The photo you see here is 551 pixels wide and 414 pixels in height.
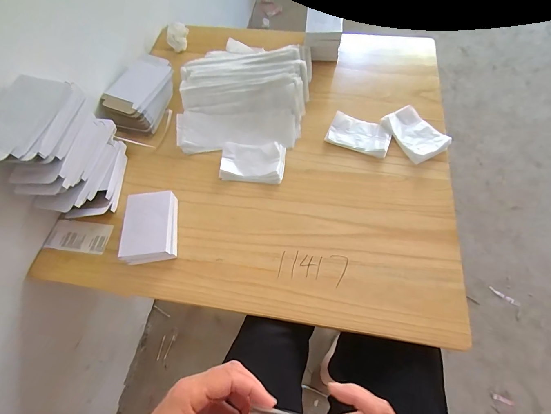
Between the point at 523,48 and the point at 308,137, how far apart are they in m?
1.45

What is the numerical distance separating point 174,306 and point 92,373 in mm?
278

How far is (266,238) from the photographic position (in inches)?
20.87

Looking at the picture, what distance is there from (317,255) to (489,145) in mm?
1034

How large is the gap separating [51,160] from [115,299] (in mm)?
430

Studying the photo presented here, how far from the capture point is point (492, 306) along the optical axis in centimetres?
86.6

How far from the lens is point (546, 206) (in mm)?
1000

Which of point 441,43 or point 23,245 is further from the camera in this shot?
point 441,43

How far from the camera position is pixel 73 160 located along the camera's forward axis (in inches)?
18.59

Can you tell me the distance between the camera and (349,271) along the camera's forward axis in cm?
49.1

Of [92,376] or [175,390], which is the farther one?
[92,376]

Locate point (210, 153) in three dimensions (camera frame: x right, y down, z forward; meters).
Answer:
(-0.140, -0.115, 0.608)

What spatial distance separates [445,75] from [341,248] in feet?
3.91

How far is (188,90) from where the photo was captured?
1.980ft

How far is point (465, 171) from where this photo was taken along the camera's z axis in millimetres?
1091

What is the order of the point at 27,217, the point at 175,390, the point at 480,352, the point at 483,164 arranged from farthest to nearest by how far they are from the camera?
the point at 483,164, the point at 480,352, the point at 27,217, the point at 175,390

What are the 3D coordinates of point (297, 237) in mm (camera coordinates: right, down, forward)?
(41, 57, 522)

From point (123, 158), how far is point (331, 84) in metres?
0.50

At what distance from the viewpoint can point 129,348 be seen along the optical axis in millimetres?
821

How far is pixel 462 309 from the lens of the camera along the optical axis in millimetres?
446

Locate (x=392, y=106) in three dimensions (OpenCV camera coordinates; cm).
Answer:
(27.0, -23.2, 65.1)

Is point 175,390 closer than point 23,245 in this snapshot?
Yes

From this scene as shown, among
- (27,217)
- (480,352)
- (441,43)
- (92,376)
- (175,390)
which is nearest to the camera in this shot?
(175,390)
